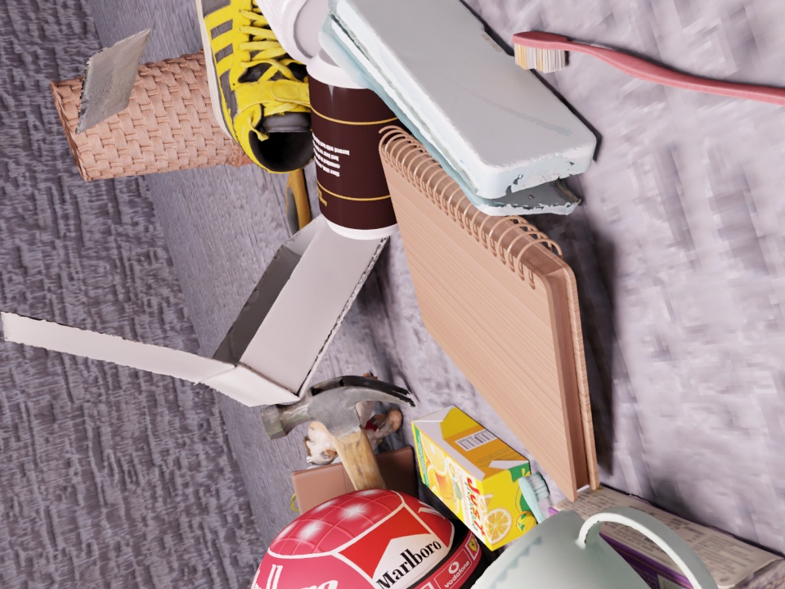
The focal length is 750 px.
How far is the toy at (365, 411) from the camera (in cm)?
77.5
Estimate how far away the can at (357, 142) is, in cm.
53.8
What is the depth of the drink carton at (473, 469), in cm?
57.9
